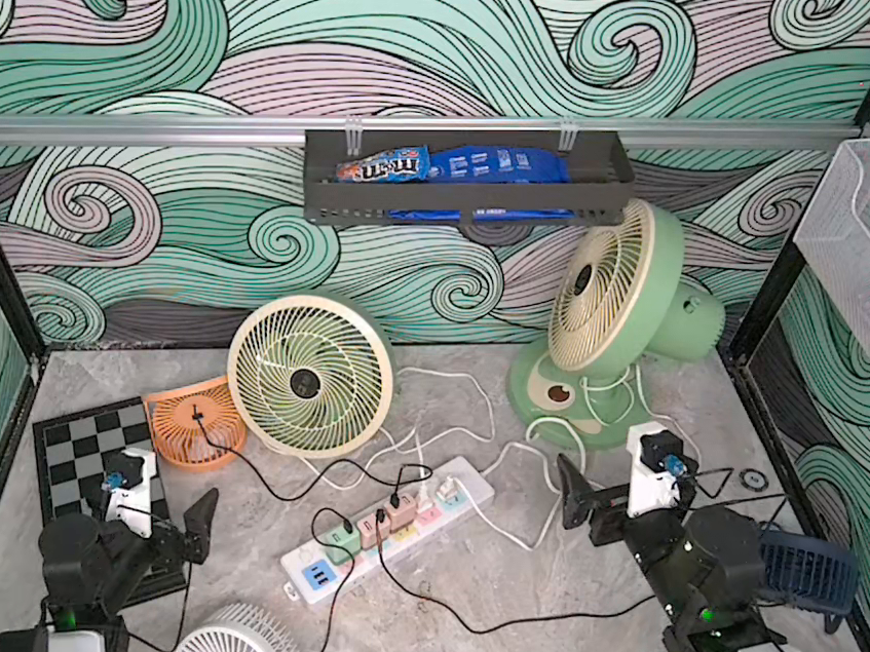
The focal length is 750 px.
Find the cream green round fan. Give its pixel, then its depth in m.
(311, 377), 1.003 m
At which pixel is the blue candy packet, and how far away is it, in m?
(467, 162), 0.934 m
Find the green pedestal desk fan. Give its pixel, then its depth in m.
(620, 295), 0.885 m
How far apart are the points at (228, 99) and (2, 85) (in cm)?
28.3
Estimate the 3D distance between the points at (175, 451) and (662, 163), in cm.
77.9
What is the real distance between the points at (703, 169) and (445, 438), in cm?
51.1
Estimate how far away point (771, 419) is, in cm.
120.2
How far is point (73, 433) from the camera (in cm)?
107.7
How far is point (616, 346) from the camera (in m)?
0.897
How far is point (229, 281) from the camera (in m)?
1.187
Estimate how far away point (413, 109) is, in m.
0.961
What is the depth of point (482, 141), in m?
0.955
